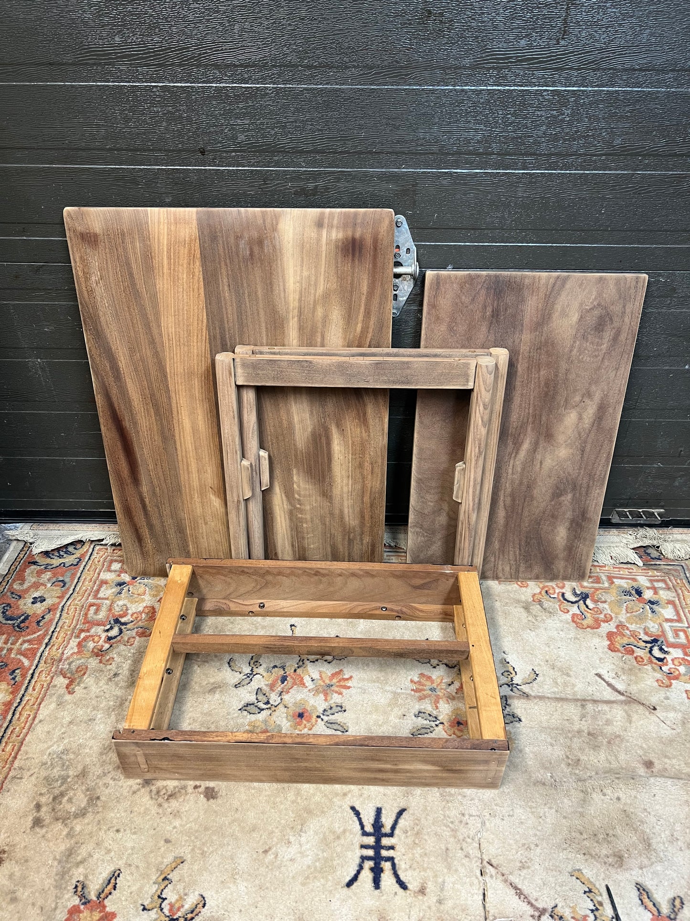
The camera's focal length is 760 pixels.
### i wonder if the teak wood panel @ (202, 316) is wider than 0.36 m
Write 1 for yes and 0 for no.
1

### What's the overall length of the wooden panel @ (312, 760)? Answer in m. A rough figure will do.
0.5 m

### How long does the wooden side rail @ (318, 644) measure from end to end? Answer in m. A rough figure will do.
0.5 m

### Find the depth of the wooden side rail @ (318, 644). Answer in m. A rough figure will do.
1.2 m

